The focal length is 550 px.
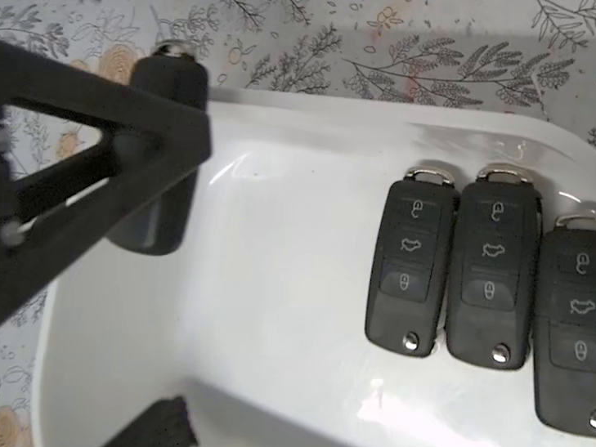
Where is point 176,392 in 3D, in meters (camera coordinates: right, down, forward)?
(-0.052, 0.072, 0.305)

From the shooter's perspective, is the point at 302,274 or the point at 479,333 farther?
the point at 302,274

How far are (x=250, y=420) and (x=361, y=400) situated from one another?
57 millimetres

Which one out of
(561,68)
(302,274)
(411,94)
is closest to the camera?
(561,68)

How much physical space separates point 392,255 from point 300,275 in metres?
0.062

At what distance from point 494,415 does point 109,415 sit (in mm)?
167

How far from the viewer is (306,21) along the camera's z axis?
0.282 meters

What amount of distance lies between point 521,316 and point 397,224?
0.060m

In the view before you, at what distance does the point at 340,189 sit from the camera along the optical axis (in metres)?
0.263

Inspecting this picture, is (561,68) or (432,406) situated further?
(432,406)

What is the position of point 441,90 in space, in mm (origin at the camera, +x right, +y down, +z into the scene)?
(62, -54, 233)

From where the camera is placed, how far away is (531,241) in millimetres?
190

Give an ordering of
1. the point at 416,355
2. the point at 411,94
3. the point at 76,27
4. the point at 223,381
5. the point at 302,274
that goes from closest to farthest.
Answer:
the point at 416,355
the point at 411,94
the point at 302,274
the point at 223,381
the point at 76,27

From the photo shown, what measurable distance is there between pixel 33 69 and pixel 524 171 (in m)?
0.155

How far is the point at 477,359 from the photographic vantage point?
203 millimetres

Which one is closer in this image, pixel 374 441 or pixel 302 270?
pixel 374 441

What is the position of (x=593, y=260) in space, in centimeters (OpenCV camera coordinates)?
(10.1, 1.4, 17.6)

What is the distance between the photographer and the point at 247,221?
11.68 inches

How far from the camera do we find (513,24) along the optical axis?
211 mm

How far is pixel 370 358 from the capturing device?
9.89 inches

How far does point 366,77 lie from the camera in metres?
0.257

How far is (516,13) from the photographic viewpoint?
21.0cm

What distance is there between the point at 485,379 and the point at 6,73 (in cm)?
18.0
